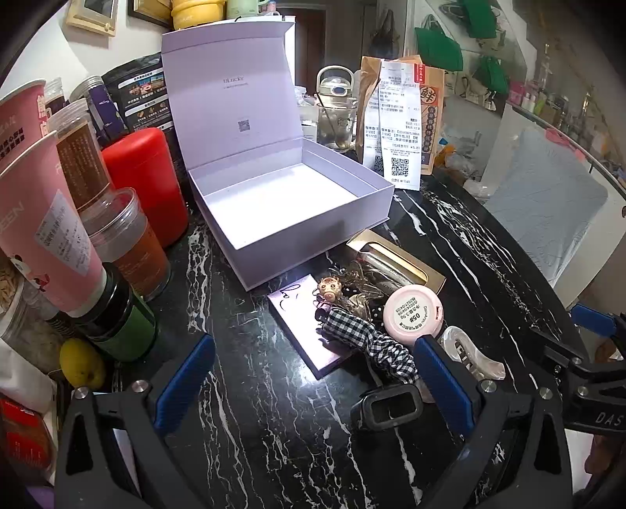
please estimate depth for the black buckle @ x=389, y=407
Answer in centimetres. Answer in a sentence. The z-distance from the camera to the black buckle @ x=389, y=407 is 16.8 cm.
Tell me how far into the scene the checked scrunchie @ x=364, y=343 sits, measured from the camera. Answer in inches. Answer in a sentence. From the viewpoint of this photo, the checked scrunchie @ x=364, y=343 is 6.7 in away.
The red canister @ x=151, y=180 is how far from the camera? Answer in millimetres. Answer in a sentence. From where the picture was taken, the red canister @ x=151, y=180 is about 219 mm away.
